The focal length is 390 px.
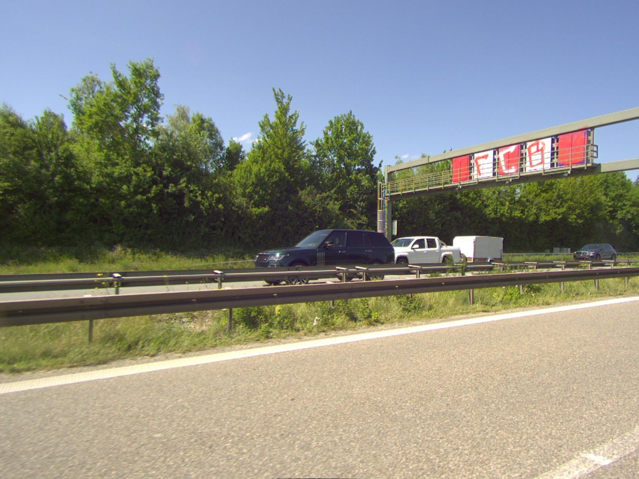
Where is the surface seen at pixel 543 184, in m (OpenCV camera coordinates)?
(29.93, -7.12, 52.75)

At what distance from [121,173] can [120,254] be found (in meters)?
5.41

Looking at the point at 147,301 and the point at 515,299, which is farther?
the point at 515,299

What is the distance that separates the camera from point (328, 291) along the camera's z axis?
7.09 metres

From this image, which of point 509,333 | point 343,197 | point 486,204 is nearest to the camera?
point 509,333

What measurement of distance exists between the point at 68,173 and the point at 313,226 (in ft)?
59.7

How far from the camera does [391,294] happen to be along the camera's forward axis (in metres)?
8.61

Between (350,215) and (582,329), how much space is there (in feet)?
102

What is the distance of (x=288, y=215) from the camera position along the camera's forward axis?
32555 millimetres

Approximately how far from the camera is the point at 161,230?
92.6 feet

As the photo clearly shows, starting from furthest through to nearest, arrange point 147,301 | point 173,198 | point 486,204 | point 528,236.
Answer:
point 528,236, point 486,204, point 173,198, point 147,301

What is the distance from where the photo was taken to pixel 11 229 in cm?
2384

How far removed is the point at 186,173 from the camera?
2966 centimetres

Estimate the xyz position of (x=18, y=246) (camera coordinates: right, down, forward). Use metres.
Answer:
(-18.13, 0.43, 23.61)

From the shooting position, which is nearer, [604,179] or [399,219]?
[399,219]

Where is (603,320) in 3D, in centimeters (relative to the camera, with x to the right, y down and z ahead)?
(526, 145, 731)

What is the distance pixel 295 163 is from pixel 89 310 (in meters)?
39.8

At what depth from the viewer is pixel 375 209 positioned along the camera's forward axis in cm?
3578

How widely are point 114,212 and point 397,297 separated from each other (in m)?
24.4

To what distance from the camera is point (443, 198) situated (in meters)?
40.7

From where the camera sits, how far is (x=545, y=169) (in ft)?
74.7

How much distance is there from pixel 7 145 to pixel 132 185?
24.3 feet

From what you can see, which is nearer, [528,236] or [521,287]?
[521,287]
